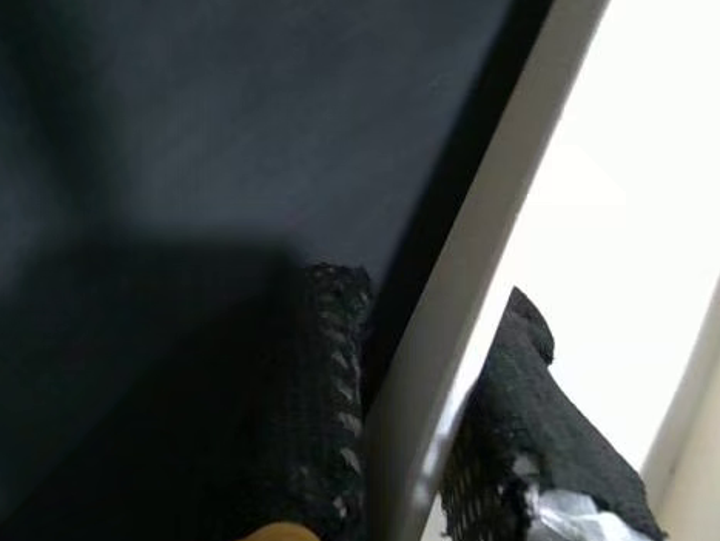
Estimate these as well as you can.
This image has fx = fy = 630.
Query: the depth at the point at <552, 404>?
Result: 0.067 meters
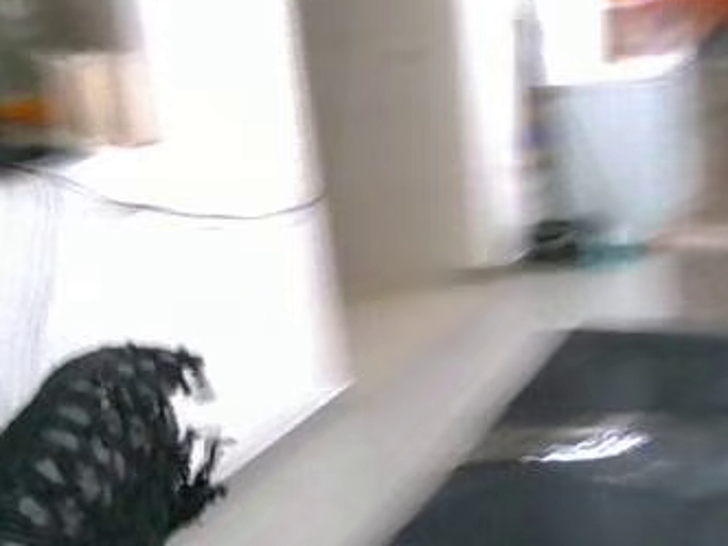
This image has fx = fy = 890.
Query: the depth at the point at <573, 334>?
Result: 0.596 meters
